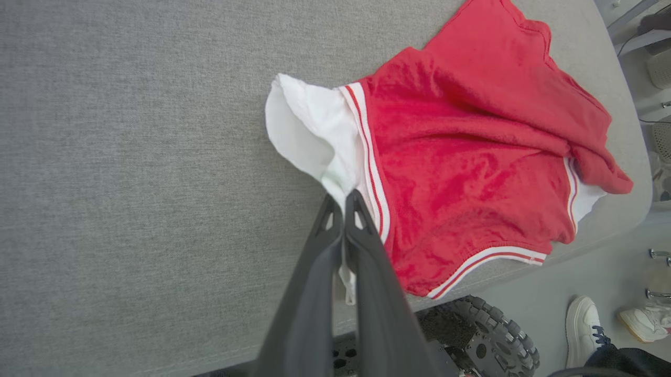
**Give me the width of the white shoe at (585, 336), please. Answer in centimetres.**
Around 9.5 centimetres across.

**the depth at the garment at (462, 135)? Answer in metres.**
About 0.221 metres from the camera.

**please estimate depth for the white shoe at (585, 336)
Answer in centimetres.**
It's 68.0 centimetres away.

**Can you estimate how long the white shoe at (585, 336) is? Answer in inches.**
Roughly 6.7 inches at its longest.

